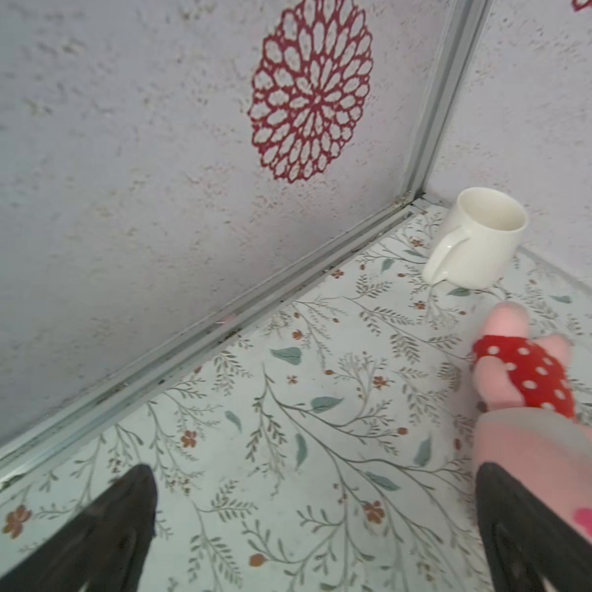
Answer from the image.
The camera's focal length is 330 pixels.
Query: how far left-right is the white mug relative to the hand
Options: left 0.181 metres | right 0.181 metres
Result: right 0.181 metres
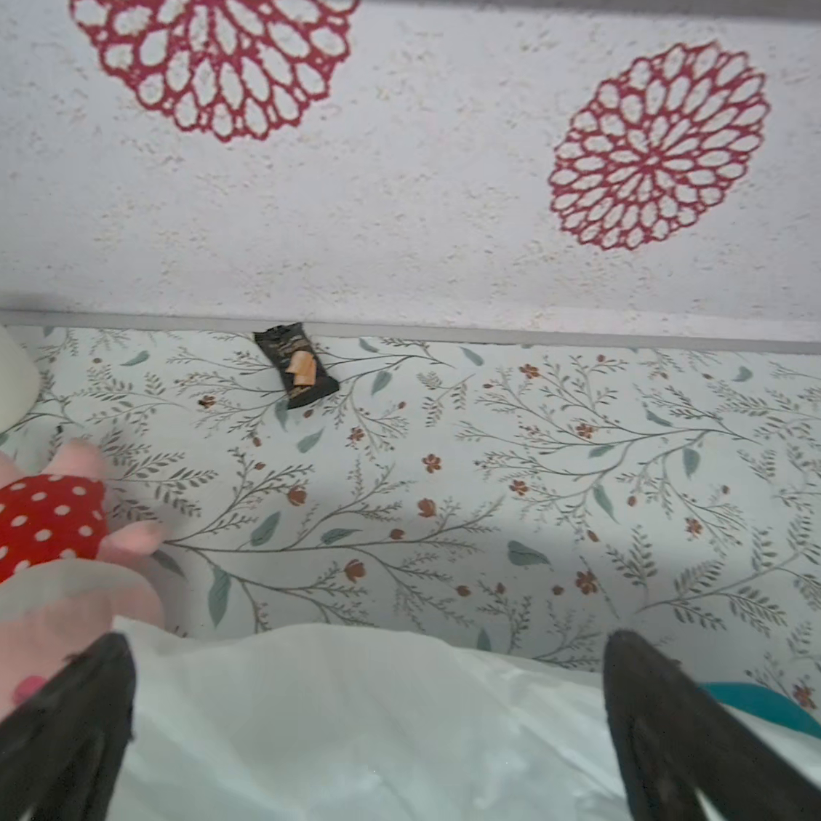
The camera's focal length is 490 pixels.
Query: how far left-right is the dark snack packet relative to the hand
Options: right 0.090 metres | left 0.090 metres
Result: left 0.090 metres
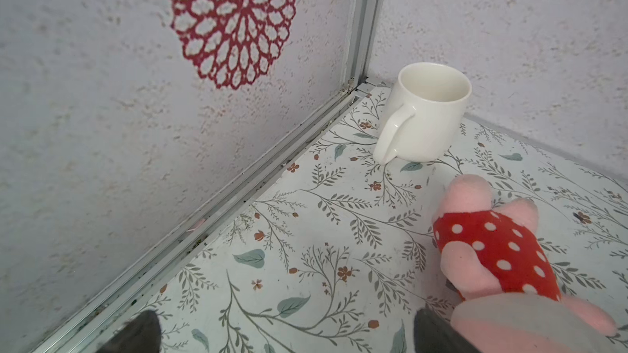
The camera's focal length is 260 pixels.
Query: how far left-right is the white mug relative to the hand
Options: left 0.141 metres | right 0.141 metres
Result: right 0.141 metres
